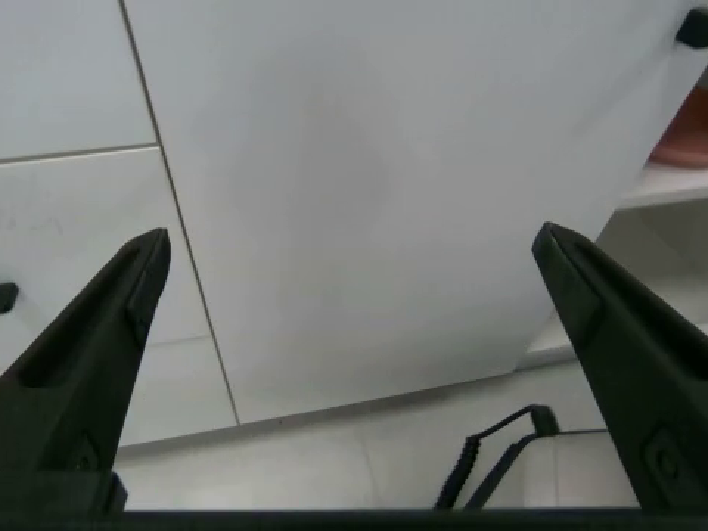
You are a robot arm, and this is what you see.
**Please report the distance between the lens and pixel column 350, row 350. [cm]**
53.7

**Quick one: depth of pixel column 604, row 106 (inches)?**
14.8

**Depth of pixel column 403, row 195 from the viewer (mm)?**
384

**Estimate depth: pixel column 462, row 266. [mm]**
476

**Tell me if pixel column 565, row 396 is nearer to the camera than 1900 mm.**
Yep

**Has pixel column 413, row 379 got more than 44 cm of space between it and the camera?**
Yep

